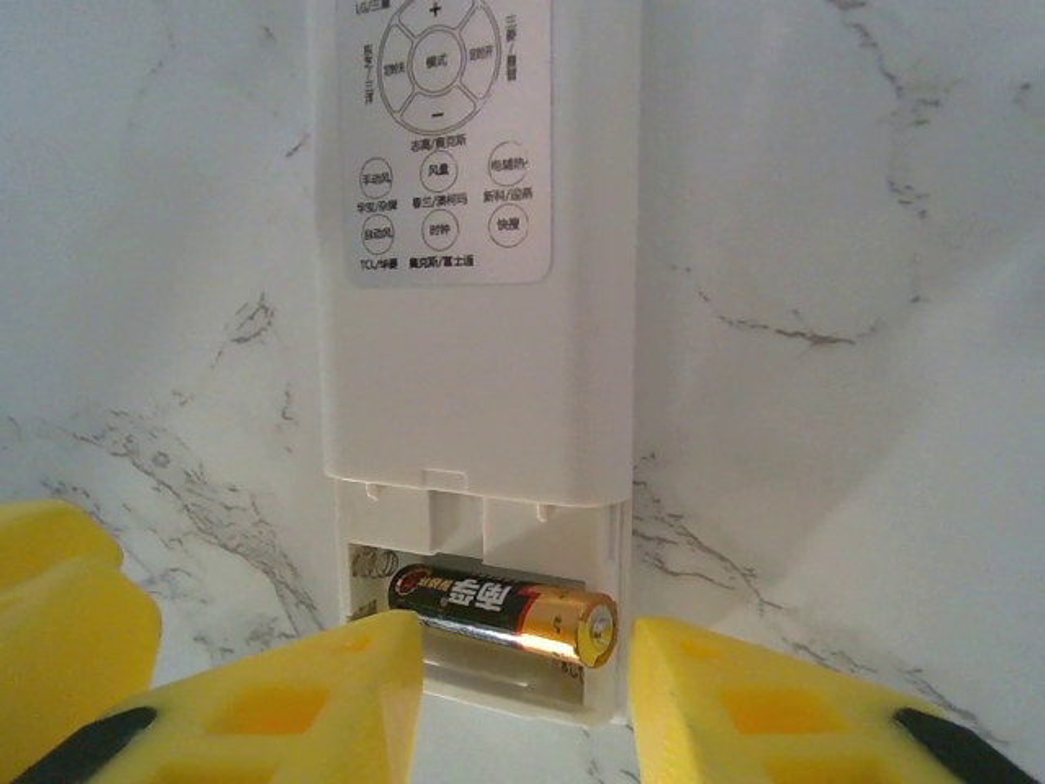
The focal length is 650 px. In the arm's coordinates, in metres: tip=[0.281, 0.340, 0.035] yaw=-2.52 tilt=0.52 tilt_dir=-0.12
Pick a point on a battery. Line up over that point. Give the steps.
Battery: at (564, 624)
Going straight down, the gripper lands at: (535, 635)
Error right in the picture: about 0.004 m
Error up in the picture: about 0.002 m
Picture right, in the arm's axes = (cos(yaw), sin(yaw)) = (cos(-2.52), sin(-2.52)) = (-0.813, -0.582)
Picture up, in the arm's axes = (-sin(yaw), cos(yaw)) = (0.582, -0.813)
Move = error right * picture right + error up * picture up = 0.004 * (-0.813, -0.582) + 0.002 * (0.582, -0.813) = (-0.002, -0.004) m
New position = tip + move = (0.281, 0.340) + (-0.002, -0.004) = (0.279, 0.336) m
Distance to move = sqrt((-0.002)^2 + (-0.004)^2) = 0.004 m
Lined up before the move (within 0.02 m)? 0.004 < 0.02, so yes
